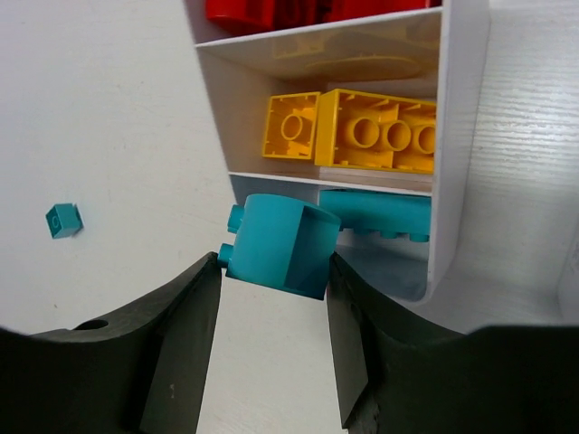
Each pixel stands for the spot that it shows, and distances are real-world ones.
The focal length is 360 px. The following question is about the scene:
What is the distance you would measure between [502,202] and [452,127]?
8.9cm

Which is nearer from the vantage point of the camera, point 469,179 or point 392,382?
point 392,382

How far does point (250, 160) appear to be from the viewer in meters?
0.177

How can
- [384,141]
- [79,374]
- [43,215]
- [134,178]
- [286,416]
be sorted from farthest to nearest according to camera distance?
[43,215] > [134,178] > [286,416] > [384,141] > [79,374]

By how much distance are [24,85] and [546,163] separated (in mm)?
577

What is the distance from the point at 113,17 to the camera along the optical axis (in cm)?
34.6

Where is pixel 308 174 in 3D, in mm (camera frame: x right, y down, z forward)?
(10, -26, 193)

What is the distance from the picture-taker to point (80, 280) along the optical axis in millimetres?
436

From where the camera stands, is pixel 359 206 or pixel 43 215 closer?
pixel 359 206

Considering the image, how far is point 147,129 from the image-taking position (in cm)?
33.5

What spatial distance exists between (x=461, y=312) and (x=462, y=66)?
0.140m

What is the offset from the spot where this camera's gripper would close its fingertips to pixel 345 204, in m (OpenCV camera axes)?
(0.036, -0.026, 0.044)

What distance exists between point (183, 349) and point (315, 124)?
0.370 feet

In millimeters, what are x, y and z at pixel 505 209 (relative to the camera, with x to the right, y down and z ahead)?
(114, -7, 186)

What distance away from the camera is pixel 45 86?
43.3 centimetres

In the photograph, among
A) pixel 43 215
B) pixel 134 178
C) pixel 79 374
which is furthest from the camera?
pixel 43 215

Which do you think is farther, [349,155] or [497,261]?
[497,261]

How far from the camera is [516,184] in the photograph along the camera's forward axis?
7.16 inches

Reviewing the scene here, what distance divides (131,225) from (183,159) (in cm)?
10.4

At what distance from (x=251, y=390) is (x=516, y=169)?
25.5cm

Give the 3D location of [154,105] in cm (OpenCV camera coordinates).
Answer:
(-12.6, -10.9, 32.7)

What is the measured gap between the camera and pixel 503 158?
18.4cm

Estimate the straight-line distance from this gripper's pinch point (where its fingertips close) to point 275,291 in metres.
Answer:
0.130

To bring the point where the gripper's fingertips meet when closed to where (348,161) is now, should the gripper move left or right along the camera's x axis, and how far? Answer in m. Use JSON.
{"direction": "right", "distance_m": 0.032}

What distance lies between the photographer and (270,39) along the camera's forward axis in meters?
0.123

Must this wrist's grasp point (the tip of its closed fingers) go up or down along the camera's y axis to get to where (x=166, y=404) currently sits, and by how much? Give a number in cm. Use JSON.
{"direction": "down", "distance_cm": 2.5}

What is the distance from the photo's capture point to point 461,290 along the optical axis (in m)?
0.201
